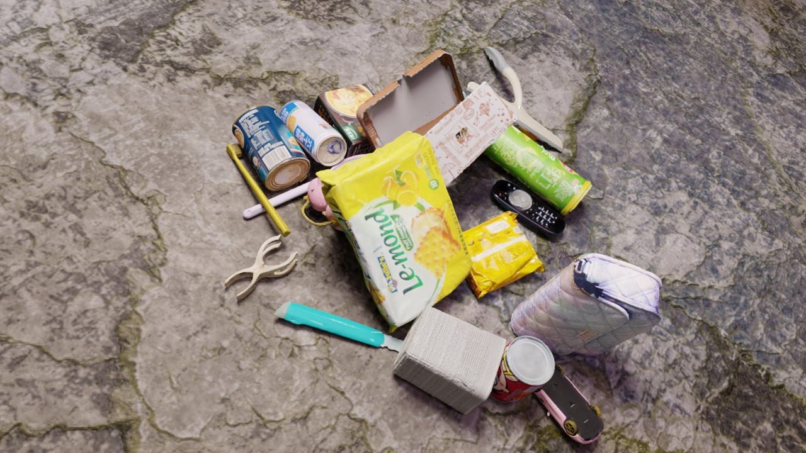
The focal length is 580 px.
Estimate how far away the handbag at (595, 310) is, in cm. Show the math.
Opposite edges: (510, 319), (660, 319)
Actual size ~ 20.3 cm
Size in the image = 660 - 510 = 150 px
Distance = focal length * actual size / size in the image = 580 * 20.3 / 150 = 78.5 cm
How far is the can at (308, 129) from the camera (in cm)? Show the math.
Opposite edges: (286, 103), (341, 160)
Actual size ~ 12.1 cm
Size in the image = sqrt((341 - 286)**2 + (160 - 103)**2) = 79 px
Distance = focal length * actual size / size in the image = 580 * 12.1 / 79 = 88.8 cm
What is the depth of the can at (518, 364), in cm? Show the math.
Opposite edges: (530, 336), (509, 402)
Actual size ~ 9.2 cm
Size in the image = sqrt((530 - 509)**2 + (402 - 336)**2) = 69 px
Distance = focal length * actual size / size in the image = 580 * 9.2 / 69 = 77.3 cm
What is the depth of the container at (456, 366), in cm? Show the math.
Opposite edges: (402, 340), (494, 380)
Actual size ~ 13.0 cm
Size in the image = sqrt((494 - 402)**2 + (380 - 340)**2) = 100 px
Distance = focal length * actual size / size in the image = 580 * 13.0 / 100 = 75.4 cm
